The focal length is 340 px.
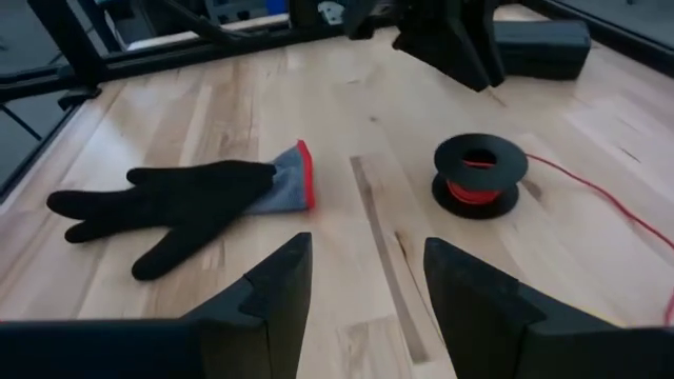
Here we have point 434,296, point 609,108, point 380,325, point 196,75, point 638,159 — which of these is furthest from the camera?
point 196,75

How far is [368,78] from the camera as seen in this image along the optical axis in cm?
44.7

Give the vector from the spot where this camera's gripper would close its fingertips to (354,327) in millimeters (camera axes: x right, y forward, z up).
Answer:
(-1, 102, -66)

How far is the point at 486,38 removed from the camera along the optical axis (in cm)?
27.8

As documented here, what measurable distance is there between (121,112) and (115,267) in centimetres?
28.8

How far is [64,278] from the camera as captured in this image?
0.881 feet

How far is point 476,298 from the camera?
74mm

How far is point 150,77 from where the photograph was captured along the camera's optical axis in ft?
1.779

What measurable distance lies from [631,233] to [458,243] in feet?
0.383

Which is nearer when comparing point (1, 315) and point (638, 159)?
point (1, 315)

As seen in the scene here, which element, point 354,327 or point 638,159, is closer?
point 354,327

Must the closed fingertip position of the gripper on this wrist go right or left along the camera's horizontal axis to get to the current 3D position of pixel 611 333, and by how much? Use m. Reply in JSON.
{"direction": "right", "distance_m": 0.024}

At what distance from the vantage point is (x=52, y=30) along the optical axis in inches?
19.35

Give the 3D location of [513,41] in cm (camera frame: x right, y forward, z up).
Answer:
(19.9, 38.4, 17.0)

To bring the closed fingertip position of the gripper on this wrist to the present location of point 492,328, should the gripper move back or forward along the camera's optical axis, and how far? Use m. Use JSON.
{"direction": "back", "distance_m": 0.040}

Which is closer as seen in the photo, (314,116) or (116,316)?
(116,316)

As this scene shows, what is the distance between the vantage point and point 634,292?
0.204 metres

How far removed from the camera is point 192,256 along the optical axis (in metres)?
0.268

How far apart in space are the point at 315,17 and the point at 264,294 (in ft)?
1.896

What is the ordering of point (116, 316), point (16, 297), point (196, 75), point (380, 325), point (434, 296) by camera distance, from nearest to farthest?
point (434, 296), point (380, 325), point (116, 316), point (16, 297), point (196, 75)

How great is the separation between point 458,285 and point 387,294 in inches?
5.89

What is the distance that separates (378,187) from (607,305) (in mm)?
173

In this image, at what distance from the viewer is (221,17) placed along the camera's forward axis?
2208mm

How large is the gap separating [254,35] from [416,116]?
33.7cm

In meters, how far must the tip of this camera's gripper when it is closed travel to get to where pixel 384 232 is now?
0.155

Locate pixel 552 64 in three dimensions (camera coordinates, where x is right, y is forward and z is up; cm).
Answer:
(23.9, 37.7, 14.1)

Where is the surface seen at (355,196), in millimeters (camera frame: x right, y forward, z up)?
(14, 294, -5)
